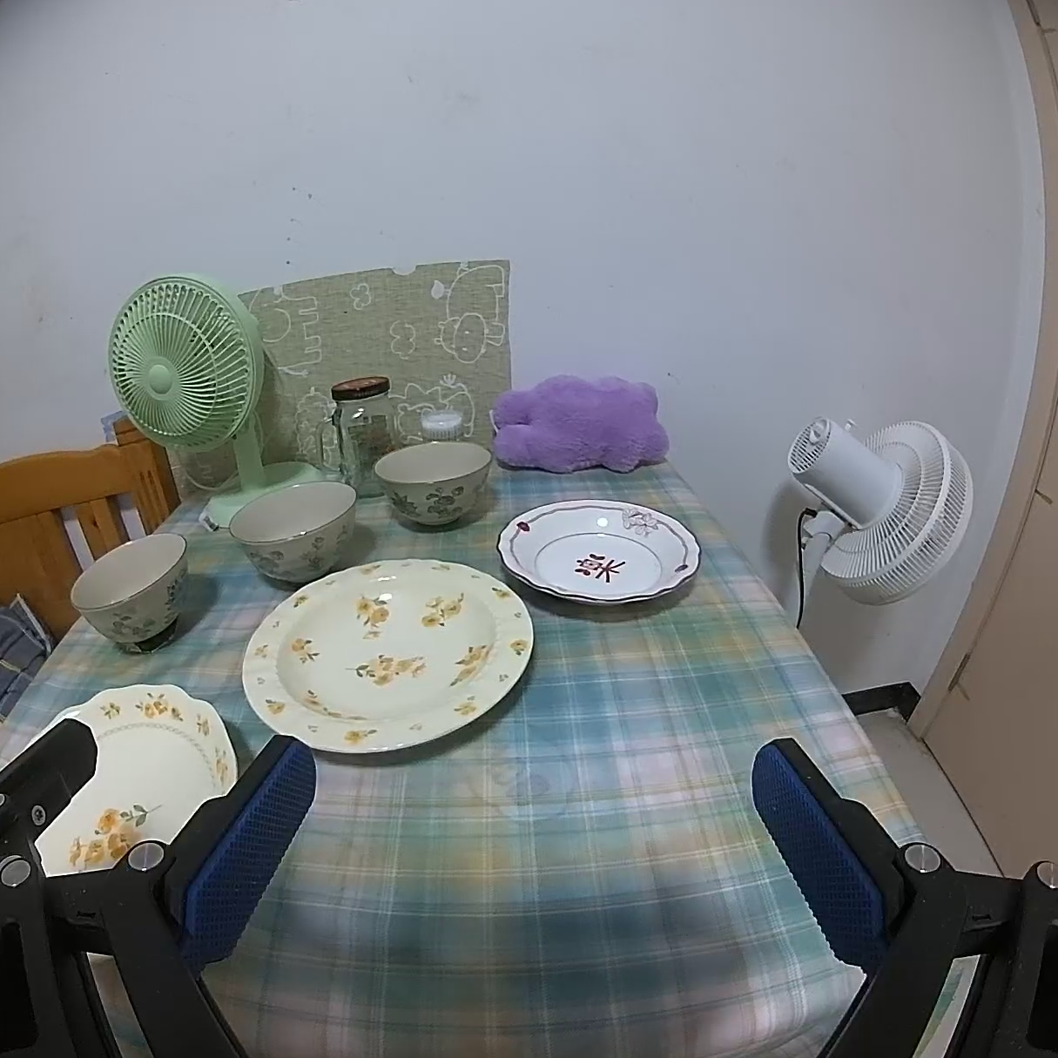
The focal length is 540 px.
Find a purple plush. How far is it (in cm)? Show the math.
Location: (568, 423)
Opposite edges: (494, 424), (659, 424)
Apparent size = 659 − 494 = 165 px
Physical size ≈ 21.9 cm
Depth = focal length × physical size / apparent size = 540 × 21.9 / 165 = 71.7 cm
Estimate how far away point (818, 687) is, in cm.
34.8
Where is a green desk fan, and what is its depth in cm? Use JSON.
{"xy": [185, 344], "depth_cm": 42.5}
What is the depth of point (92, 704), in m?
0.289
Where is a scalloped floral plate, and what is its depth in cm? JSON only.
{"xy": [388, 655], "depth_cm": 38.5}
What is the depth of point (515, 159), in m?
0.531
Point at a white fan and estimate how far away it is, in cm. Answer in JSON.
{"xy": [896, 490], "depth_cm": 60.7}
